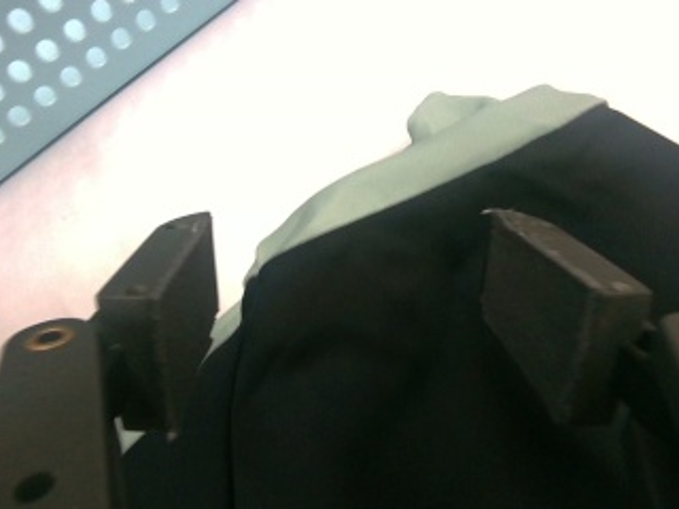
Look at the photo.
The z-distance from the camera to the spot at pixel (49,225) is 21 centimetres.
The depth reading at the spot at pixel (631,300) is 7 centimetres.
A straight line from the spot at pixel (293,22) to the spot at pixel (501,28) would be 10 centimetres long.
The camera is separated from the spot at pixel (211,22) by 25 centimetres.
